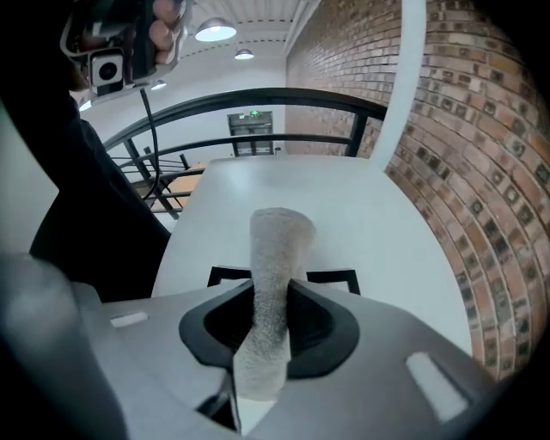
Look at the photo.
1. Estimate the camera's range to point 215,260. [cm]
Approximately 17.7 cm.
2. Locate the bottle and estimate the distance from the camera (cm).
I can't find the bottle in this picture.
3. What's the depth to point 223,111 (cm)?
I'd say 317.0 cm.
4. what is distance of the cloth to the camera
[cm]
It's about 10.7 cm away.
